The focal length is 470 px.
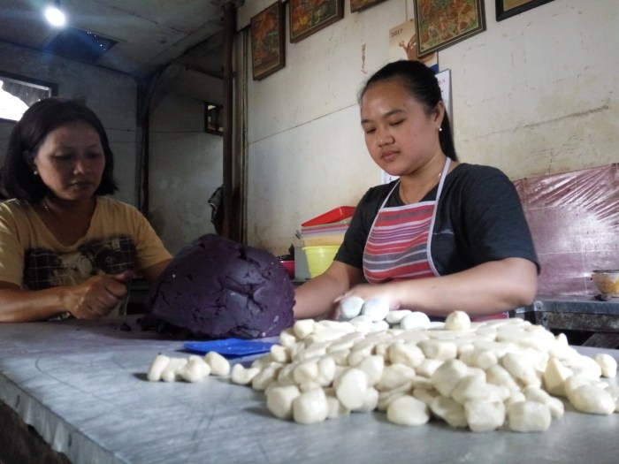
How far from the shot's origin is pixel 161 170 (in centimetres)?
577

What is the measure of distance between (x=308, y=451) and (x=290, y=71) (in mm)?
3736

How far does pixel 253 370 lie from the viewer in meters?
0.68

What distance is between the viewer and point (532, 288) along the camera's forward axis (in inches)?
45.5

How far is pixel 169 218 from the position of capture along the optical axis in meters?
5.79

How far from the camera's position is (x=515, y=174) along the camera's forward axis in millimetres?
2350

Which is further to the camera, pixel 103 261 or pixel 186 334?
pixel 103 261

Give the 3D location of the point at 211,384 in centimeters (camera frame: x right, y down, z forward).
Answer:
(-14, 21, 67)

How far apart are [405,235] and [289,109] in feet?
8.66

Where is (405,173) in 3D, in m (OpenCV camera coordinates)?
(0.31, -0.19, 1.51)

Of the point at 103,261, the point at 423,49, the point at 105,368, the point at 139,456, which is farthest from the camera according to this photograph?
the point at 423,49

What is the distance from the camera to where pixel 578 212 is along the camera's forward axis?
6.88ft

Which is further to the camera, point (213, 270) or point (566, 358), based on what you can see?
point (213, 270)

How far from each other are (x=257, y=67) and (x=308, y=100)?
2.44 feet

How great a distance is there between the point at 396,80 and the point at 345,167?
1.84m

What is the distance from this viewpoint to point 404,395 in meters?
0.54

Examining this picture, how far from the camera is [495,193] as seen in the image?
1.26 m

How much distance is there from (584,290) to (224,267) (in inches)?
69.4

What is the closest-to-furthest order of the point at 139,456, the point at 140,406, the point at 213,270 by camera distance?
1. the point at 139,456
2. the point at 140,406
3. the point at 213,270

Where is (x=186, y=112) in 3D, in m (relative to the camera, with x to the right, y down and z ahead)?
(-1.56, -1.51, 5.98)

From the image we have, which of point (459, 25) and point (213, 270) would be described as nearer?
point (213, 270)

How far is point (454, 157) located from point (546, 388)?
1.15 m

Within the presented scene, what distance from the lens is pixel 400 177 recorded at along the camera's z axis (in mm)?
1598
